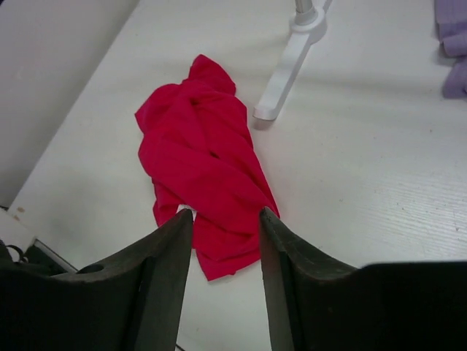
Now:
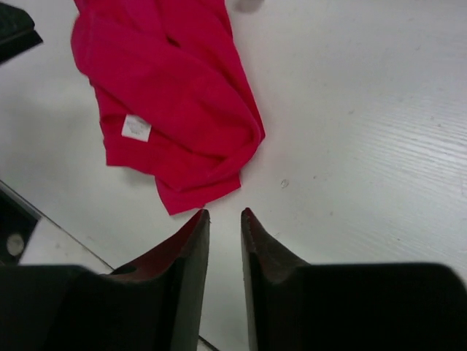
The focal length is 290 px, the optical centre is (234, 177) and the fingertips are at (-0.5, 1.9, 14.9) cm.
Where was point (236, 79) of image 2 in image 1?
[257, 178]
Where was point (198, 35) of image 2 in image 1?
[231, 150]
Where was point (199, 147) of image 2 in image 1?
[232, 227]
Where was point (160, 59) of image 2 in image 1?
[206, 167]
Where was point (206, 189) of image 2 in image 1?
[237, 259]
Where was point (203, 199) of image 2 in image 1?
[235, 267]
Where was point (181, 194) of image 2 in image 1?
[218, 263]
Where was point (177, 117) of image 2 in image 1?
[217, 205]
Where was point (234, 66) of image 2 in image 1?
[256, 169]
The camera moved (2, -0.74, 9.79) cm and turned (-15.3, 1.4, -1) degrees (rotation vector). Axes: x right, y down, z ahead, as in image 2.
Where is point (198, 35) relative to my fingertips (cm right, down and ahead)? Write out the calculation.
In image 1: (231, 150)
Lens distortion: small
Without the rotation = (231, 150) rotated by (15.3, -1.4, 1) degrees = (225, 68)
Parallax in y = 68 - 35 = 33 px
Pixels from centre = 68 - 177 = -109 px
Depth = (focal length × move down - pixels from centre × move ahead) / parallax = (290 × (-0.74) - (-109) × 9.79) / 33 = (-214.6 - (-1067.11)) / 33 = 852.51 / 33 = 25.8 cm
Right of the camera = (x - centre x) × depth / focal length = (198 - 234) × 25.8 / 290 = -3.2 cm
Down from the camera = (y - centre y) × depth / focal length = (35 - 177) × 25.8 / 290 = -12.6 cm
From the fingertips = (right, down, depth) - fingertips = (-3.2, -12.6, 25.8) - (-0.5, 1.9, 14.9) = (-2.7, -14.5, 10.9) cm
Between the fingers? no
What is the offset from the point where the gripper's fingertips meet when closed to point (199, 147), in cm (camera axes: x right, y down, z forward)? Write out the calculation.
In image 1: (232, 227)
Lens distortion: small
Without the rotation = (232, 227) rotated by (15.3, -1.4, 1) degrees = (225, 149)
Parallax in x = 225 - 199 = 26 px
Pixels from centre = 225 - 234 = -9 px
Depth = (focal length × move right - pixels from centre × move ahead) / parallax = (290 × 2 - (-9) × 9.79) / 26 = (580 - (-88.11)) / 26 = 668.11 / 26 = 25.7 cm
Right of the camera = (x - centre x) × depth / focal length = (199 - 234) × 25.7 / 290 = -3.1 cm
Down from the camera = (y - centre y) × depth / focal length = (147 - 177) × 25.7 / 290 = -2.7 cm
From the fingertips = (right, down, depth) - fingertips = (-3.1, -2.7, 25.7) - (-0.5, 1.9, 14.9) = (-2.6, -4.6, 10.8) cm
Between the fingers? no
